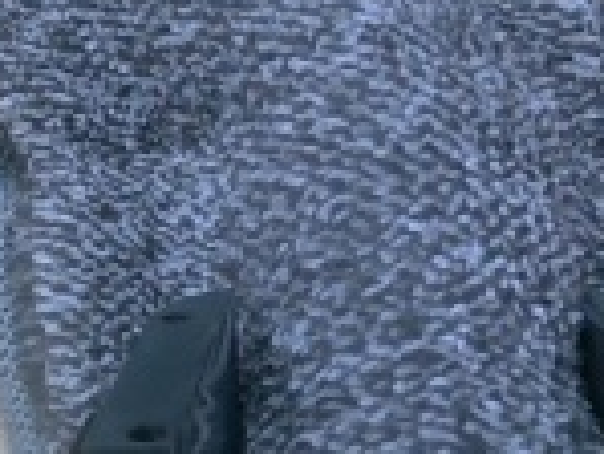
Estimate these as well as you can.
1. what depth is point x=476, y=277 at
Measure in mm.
About 91 mm
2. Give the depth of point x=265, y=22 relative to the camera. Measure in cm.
About 12.2 cm
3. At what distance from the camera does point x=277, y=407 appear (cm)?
About 8.6 cm
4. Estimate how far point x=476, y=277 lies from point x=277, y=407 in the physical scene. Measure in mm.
About 25 mm
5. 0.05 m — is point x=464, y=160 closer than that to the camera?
No
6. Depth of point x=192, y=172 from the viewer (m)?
About 0.111 m
